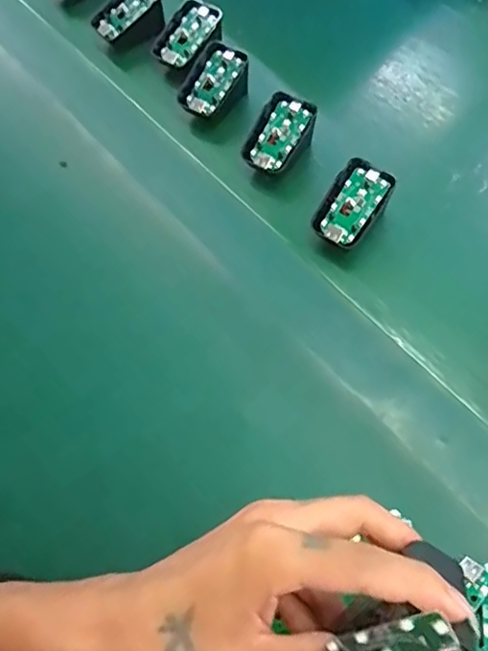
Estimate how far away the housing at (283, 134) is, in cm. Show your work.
Endpoints: (301, 100), (261, 173)
Physical size ≈ 7.1 cm
Size in pixels = √((301 − 261)² + (173 − 100)²) = 83 px
Focal length ≈ 560 px
Distance = focal length × physical size / size in pixels = 560 × 7.1 / 83 = 47.9 cm
